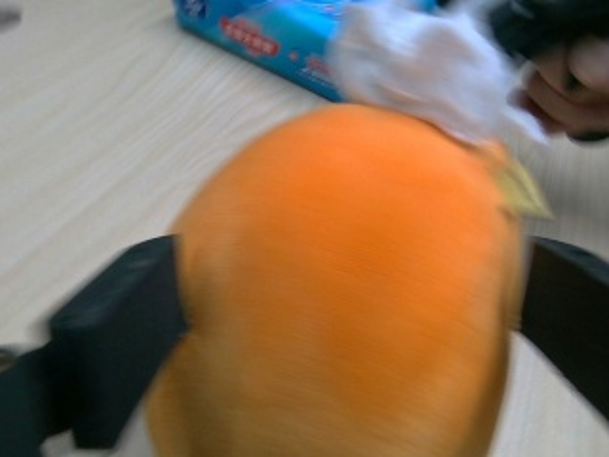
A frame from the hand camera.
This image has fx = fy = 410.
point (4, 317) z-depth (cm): 18.7
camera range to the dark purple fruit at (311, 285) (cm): not in the image
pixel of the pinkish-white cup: pinkish-white cup not visible
